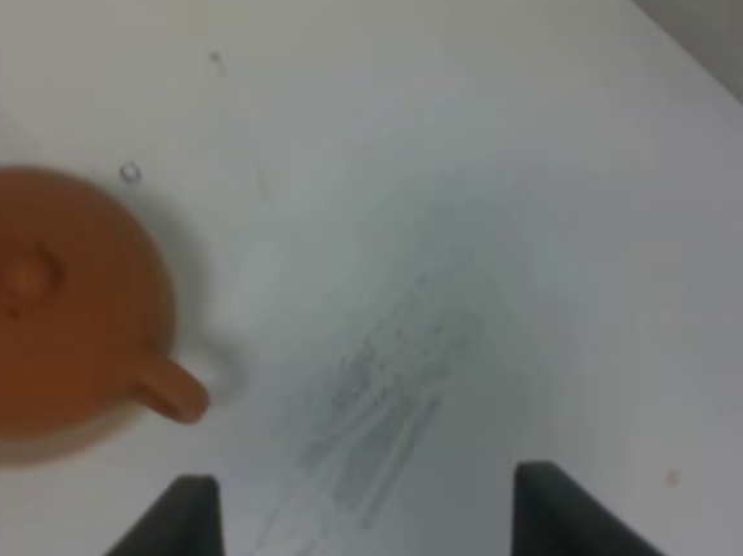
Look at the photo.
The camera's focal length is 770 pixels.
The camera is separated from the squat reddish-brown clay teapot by 221 mm.
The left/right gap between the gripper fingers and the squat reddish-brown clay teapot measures 84 mm to the left.
